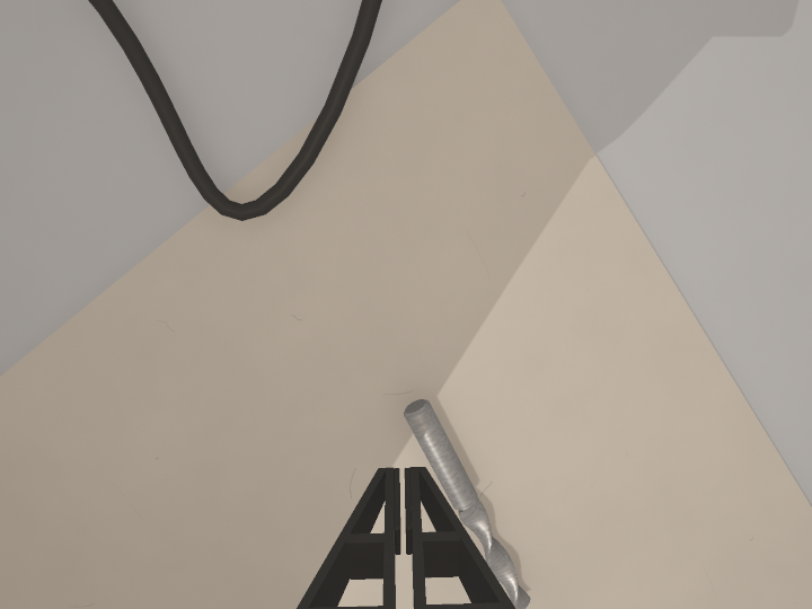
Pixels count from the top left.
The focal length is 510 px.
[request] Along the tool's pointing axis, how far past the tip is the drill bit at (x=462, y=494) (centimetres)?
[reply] Along where the gripper points, the separation between its tips and the drill bit at (x=462, y=494) is 7.3 centimetres.
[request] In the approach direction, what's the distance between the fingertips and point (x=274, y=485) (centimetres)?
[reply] Along the tool axis, point (x=274, y=485) sits beyond the tool tip by 8.6 centimetres.
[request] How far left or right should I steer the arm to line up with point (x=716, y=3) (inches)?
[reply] Seen from the wrist camera, point (x=716, y=3) is offset from the fingertips by 4.7 inches right.
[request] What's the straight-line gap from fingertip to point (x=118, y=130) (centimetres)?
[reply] Point (x=118, y=130) sits 17.9 centimetres from the gripper's fingertips.
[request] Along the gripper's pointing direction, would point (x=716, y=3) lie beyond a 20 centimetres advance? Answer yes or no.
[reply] no
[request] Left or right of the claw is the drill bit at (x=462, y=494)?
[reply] The drill bit at (x=462, y=494) lies to the gripper's right.
